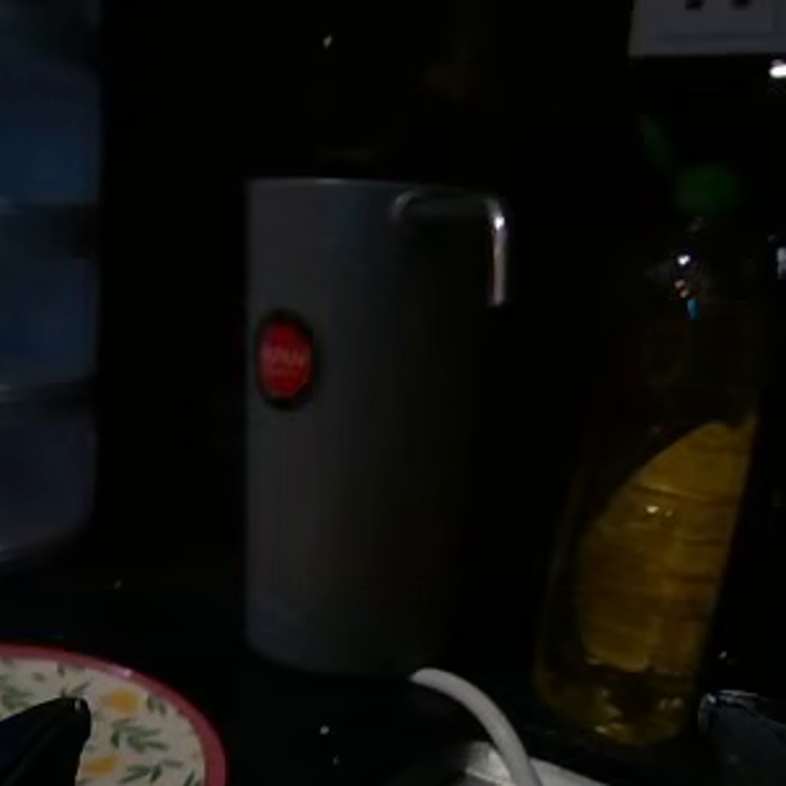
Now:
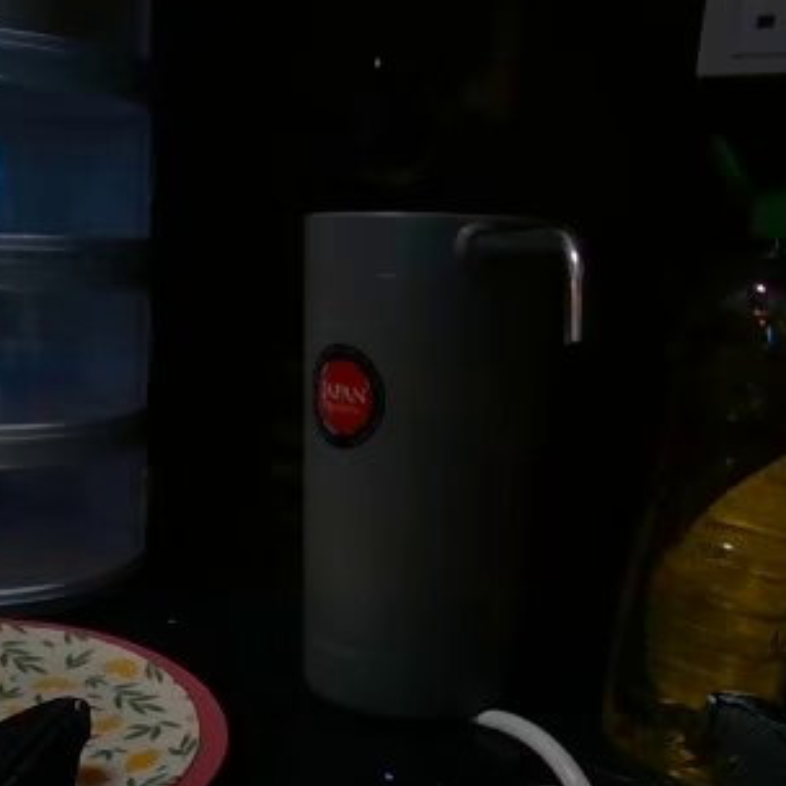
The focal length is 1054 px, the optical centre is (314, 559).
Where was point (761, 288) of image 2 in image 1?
[684, 260]
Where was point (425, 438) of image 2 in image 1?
[363, 401]
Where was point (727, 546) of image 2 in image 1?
[652, 510]
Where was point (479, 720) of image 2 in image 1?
[415, 678]
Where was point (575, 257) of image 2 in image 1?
[500, 223]
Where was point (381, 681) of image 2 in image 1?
[320, 640]
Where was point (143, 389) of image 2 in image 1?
[91, 355]
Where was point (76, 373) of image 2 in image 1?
[23, 337]
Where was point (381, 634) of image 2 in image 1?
[320, 594]
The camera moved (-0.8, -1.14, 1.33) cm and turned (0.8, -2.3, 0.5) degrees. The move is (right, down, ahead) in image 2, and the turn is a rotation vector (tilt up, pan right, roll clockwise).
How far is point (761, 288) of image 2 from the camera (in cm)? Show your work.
Match in image 1: (684, 260)
Lens distortion: small
Without the rotation = (684, 260) rotated by (-0.8, 2.3, -0.5) degrees = (728, 268)
Disparity in x = 728 - 761 = -33 px
Pixels from centre = 728 - 314 = 414 px
Depth = (focal length × move right - pixels from centre × move ahead) / disparity = (1054 × (-0.8) - 414 × 1.33) / (-33) = (-843.2 - 550.62) / (-33) = -1393.82 / (-33) = 42.2 cm
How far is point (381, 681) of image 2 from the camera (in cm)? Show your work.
Match in image 1: (320, 640)
Lens distortion: small
Without the rotation = (320, 640) rotated by (-0.8, 2.3, -0.5) degrees = (363, 655)
Disparity in y = 655 - 681 = -26 px
Pixels from centre = 655 - 559 = 96 px
Depth = (focal length × move down - pixels from centre × move ahead) / disparity = (1054 × (-1.14) - 96 × 1.33) / (-26) = (-1201.56 - 127.68) / (-26) = -1329.24 / (-26) = 51.1 cm
